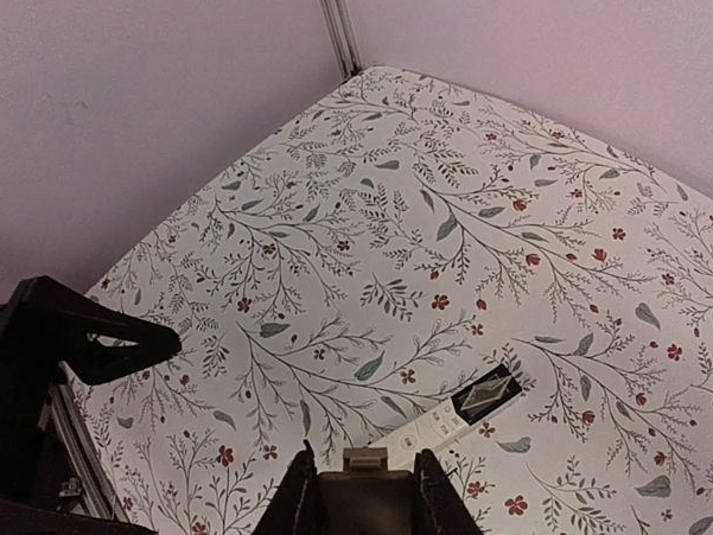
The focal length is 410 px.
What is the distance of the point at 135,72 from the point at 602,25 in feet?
1.962

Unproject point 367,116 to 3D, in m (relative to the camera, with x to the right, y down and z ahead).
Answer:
(0.016, -0.226, 0.581)

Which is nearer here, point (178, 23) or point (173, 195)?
point (178, 23)

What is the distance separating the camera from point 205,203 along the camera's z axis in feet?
1.800

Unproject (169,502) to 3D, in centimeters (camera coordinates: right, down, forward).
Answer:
(-17.9, 22.5, 31.4)

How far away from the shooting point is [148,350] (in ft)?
0.564

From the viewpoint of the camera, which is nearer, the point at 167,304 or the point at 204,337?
the point at 204,337

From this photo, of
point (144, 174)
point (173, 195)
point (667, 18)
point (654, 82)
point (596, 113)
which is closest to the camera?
point (667, 18)

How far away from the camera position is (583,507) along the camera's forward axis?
9.57 inches

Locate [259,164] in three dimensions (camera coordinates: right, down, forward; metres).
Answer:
(-0.143, -0.151, 0.571)

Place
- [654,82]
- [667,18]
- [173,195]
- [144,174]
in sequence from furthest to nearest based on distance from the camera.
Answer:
[173,195] → [144,174] → [654,82] → [667,18]

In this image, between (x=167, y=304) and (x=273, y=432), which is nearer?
(x=273, y=432)

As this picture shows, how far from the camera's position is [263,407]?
0.356m

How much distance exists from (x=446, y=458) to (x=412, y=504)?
25.0 centimetres

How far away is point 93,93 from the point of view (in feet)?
1.405

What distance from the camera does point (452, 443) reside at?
0.989ft

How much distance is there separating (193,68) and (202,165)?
0.159 metres

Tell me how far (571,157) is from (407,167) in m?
0.212

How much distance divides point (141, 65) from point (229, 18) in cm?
15.3

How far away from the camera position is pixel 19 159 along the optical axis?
1.287 feet

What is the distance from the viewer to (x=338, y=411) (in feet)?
1.113

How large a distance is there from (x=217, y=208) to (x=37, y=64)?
325mm

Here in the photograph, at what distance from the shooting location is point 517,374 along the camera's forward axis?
32.1cm
